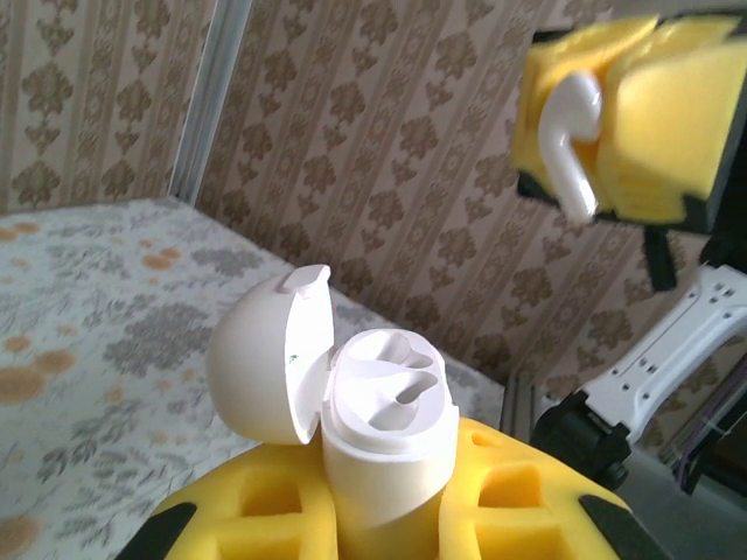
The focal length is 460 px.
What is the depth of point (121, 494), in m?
0.34
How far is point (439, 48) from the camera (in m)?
0.71
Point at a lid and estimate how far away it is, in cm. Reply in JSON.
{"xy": [271, 344], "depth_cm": 6.0}
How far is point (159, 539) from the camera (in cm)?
5.5
